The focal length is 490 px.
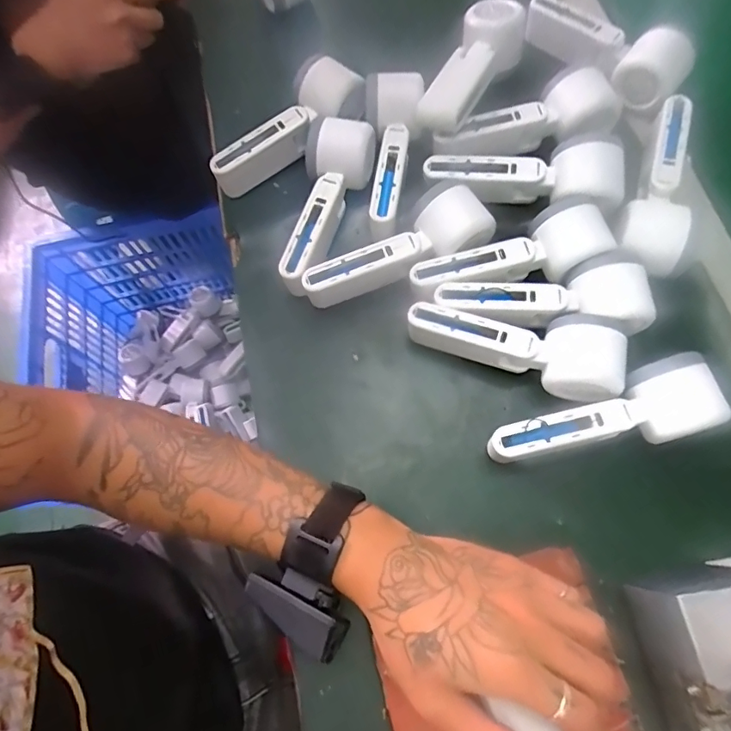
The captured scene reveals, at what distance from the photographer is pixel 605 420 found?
1.142ft

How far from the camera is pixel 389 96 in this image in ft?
1.449

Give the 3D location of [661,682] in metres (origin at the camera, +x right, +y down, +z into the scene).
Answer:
(0.183, 0.196, 0.303)

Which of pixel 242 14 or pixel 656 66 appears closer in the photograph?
pixel 656 66

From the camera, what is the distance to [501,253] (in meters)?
0.394

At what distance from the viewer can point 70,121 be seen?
1.914ft

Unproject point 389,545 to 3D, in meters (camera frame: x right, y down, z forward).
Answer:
(0.015, 0.111, 0.302)

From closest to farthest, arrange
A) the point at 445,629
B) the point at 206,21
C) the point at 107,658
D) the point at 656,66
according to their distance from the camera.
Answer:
the point at 445,629 → the point at 107,658 → the point at 656,66 → the point at 206,21

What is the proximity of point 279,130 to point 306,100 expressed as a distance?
1.80 inches

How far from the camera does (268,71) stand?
63.6cm

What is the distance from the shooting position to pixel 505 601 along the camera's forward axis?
27.7 centimetres

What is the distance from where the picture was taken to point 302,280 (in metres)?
0.397

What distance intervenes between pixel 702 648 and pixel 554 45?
1.630ft

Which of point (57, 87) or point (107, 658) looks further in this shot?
point (57, 87)

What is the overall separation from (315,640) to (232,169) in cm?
37.9

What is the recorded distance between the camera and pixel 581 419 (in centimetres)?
35.1

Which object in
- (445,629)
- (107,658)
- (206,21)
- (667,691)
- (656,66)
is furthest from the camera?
(206,21)

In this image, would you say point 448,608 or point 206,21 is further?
point 206,21

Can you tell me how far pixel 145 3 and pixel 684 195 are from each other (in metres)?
0.493

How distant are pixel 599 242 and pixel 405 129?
0.191 meters

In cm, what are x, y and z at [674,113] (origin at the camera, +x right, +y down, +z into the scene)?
(26.7, -21.7, 42.3)

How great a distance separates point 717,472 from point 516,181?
0.278 meters

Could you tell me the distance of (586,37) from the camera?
455 mm
